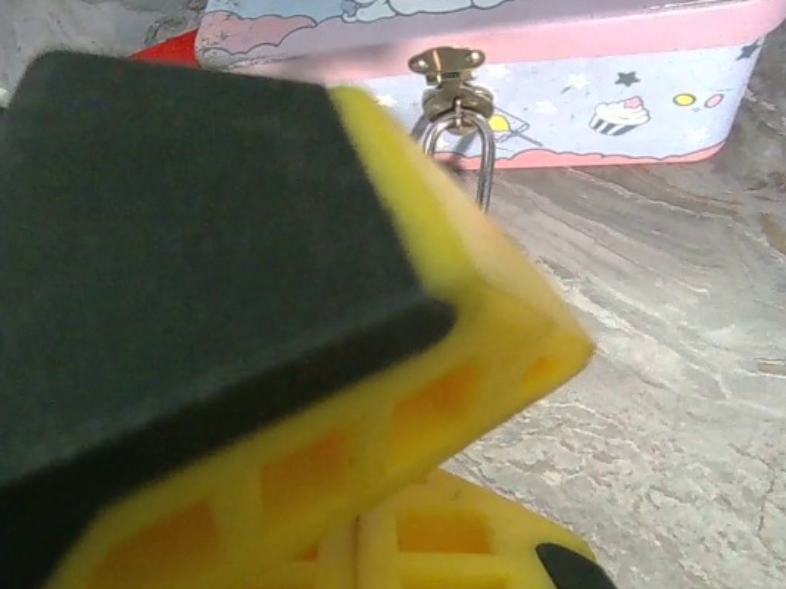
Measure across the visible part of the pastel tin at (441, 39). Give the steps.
Actual span ≈ 16.9 cm
Edge pixels: (196, 39), (764, 39)
Span in the image = 764 − 196 = 568 px
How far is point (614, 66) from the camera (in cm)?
16.2
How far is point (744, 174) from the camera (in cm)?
19.0
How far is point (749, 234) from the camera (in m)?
0.182
